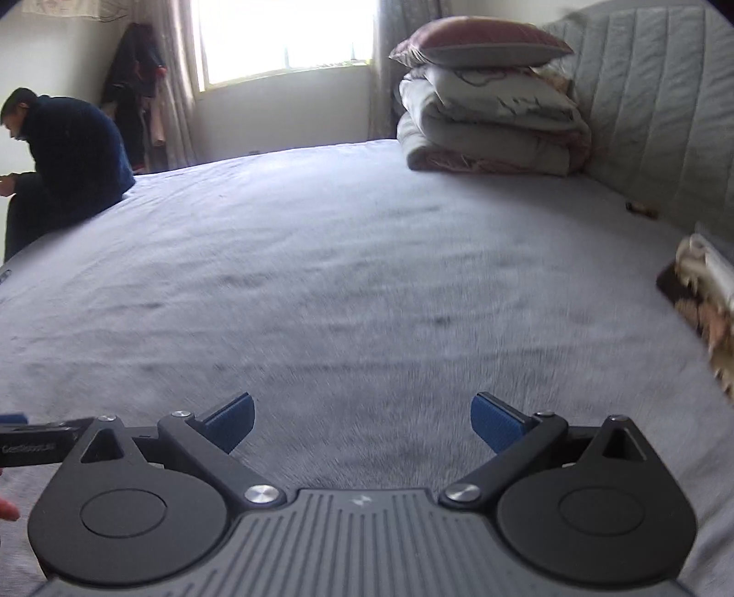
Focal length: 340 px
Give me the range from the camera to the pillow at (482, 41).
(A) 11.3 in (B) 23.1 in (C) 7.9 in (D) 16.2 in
(B) 23.1 in
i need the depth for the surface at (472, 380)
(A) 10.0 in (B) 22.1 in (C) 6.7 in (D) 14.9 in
(A) 10.0 in
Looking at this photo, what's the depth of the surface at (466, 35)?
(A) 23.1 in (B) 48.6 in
(A) 23.1 in
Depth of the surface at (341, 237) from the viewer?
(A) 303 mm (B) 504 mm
(B) 504 mm
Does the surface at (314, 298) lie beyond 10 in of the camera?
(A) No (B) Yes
(B) Yes
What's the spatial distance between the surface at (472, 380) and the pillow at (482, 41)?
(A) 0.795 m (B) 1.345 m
(A) 0.795 m
